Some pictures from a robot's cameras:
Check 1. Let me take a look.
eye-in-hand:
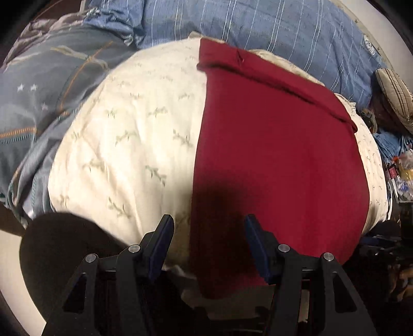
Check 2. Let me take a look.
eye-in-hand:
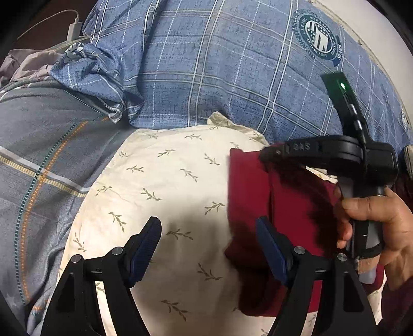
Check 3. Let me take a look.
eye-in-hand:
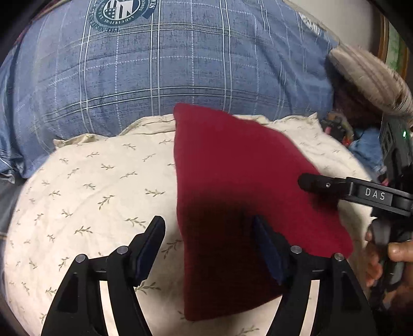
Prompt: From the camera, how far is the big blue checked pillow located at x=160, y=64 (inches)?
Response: It's 10.4 inches away.

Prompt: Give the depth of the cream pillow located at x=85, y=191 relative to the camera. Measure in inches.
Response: Around 8.0 inches.

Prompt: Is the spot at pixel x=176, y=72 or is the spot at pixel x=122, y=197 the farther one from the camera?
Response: The more distant is the spot at pixel x=176, y=72.

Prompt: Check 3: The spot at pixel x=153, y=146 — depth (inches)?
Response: Around 11.0 inches.

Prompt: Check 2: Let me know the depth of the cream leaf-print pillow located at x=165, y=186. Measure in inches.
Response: It's about 7.8 inches away.

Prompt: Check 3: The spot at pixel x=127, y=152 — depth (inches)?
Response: Approximately 10.5 inches.

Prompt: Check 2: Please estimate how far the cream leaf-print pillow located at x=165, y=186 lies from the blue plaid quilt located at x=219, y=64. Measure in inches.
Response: About 10.0 inches, straight-line.

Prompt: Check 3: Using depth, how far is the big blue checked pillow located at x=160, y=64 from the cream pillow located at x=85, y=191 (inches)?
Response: It comes to 11.2 inches.

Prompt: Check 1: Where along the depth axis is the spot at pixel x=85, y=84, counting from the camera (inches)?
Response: That's 8.1 inches.

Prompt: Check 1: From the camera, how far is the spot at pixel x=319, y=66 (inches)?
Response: It's roughly 16.0 inches from the lens.

